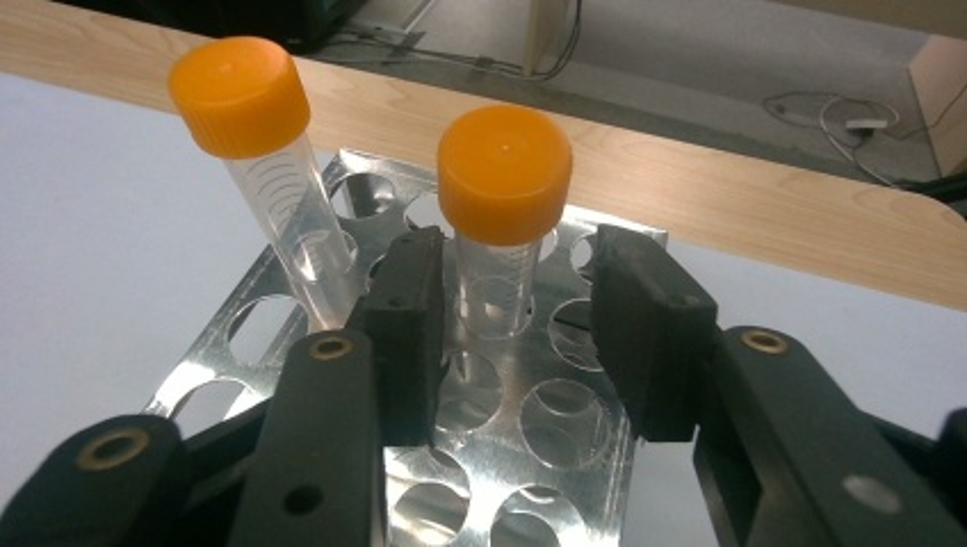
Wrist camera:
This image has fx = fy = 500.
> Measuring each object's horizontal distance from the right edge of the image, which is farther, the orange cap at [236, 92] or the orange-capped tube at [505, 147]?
the orange cap
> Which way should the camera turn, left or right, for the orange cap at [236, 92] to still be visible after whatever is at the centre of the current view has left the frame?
left
